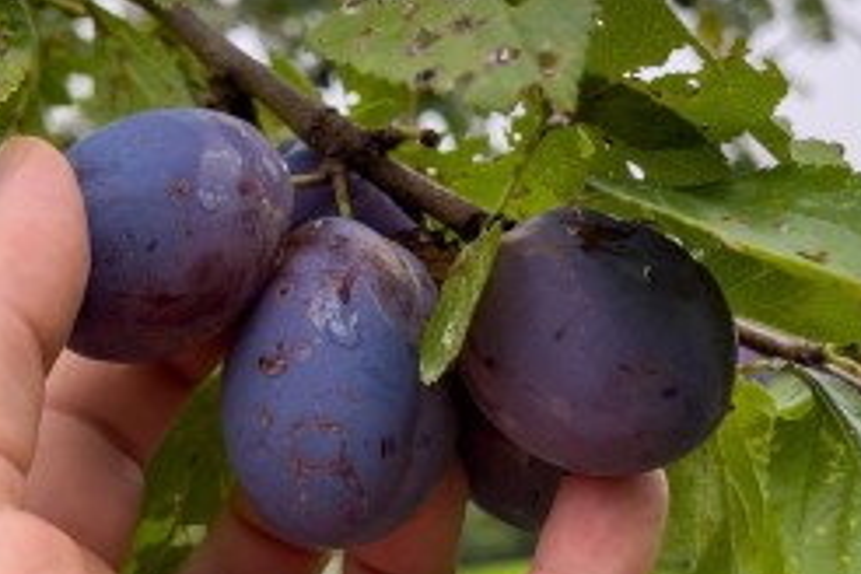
(1) Estimate depth: the ripe plum at pixel x=337, y=390. No need to be exact.
Solution: From the lens, the ripe plum at pixel x=337, y=390 is about 31 cm away.
(2) Would the ripe plum at pixel x=337, y=390 make it through a 6 cm-wide passage?
Solution: yes
(3) Give an estimate of the overall length of the ripe plum at pixel x=337, y=390. No need to be exact.
Solution: At full length, the ripe plum at pixel x=337, y=390 measures close to 5 cm.
